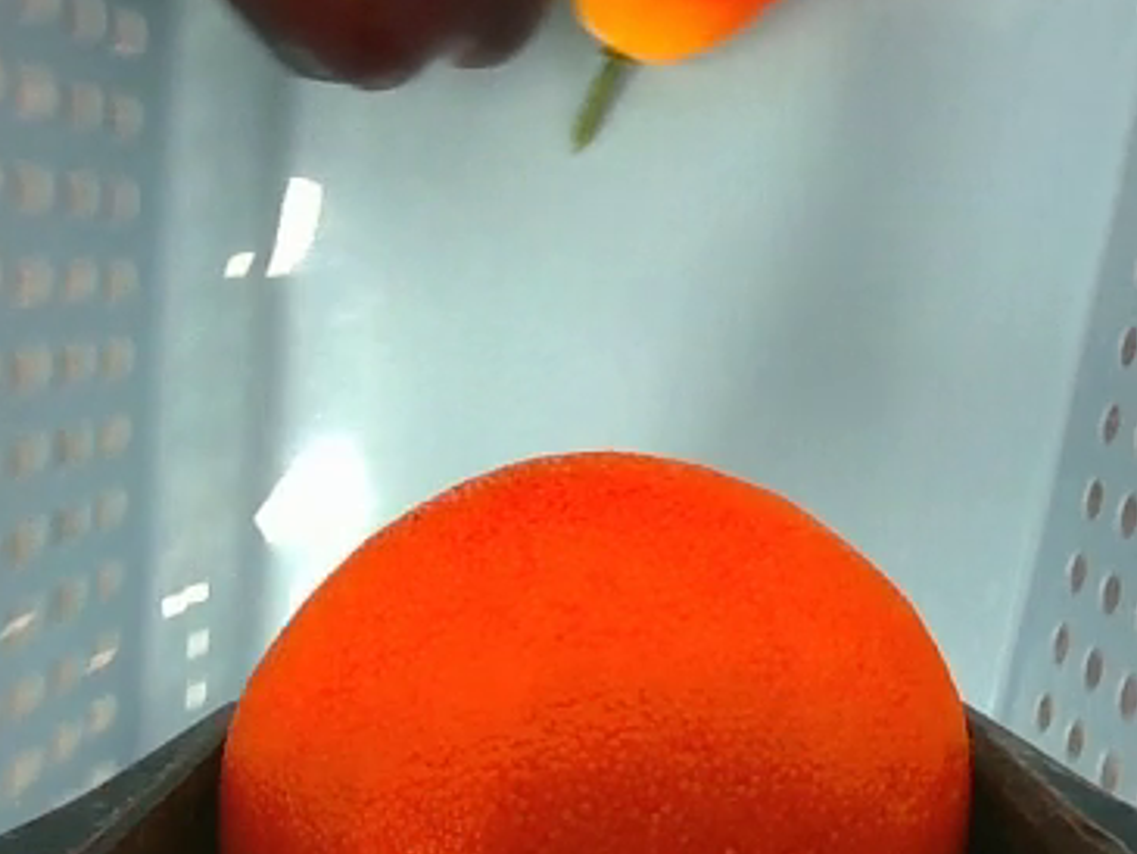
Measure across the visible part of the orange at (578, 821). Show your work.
Physical size ~ 7.1 cm
Opposite edges: (222, 821), (967, 821)
Size in the image = 967 - 222 = 745 px
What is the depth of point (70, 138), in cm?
20.5
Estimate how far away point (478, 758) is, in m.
0.10
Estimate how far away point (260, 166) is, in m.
0.24
